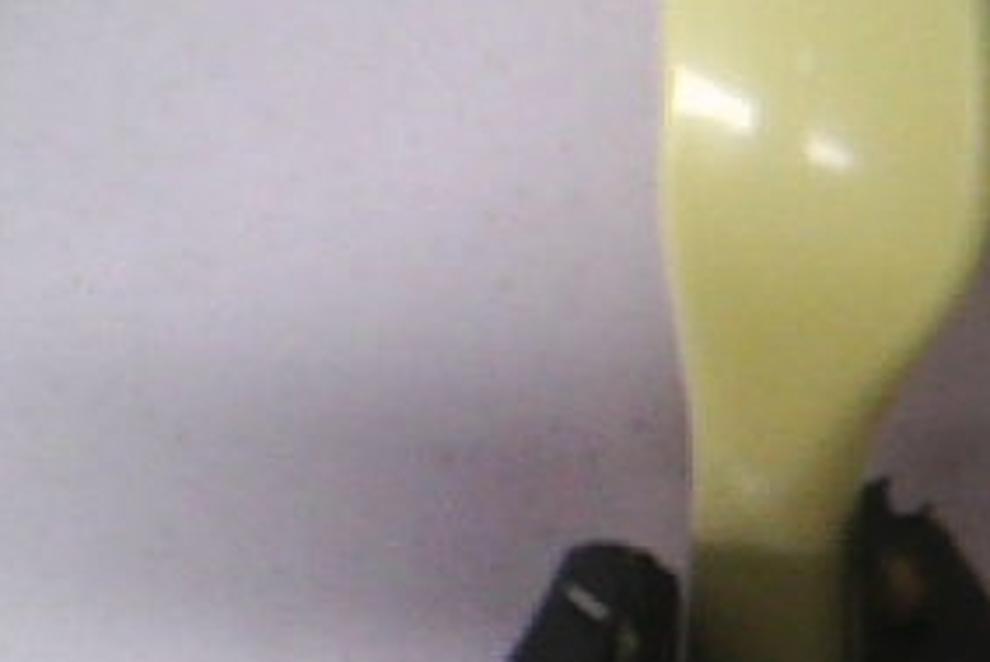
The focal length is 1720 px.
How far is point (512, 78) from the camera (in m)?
0.139
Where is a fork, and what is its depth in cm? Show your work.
Position in the image: (830, 36)
Edges: (676, 310), (948, 309)
Size in pixels = sqrt((948 - 676)^2 + (310 - 309)^2) = 272 px
True size: about 1.8 cm
Depth = focal length * true size / size in pixels = 1720 * 1.8 / 272 = 11.4 cm
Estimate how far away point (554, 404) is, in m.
0.142
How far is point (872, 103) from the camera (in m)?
0.112
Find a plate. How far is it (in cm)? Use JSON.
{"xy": [194, 359], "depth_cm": 14.5}
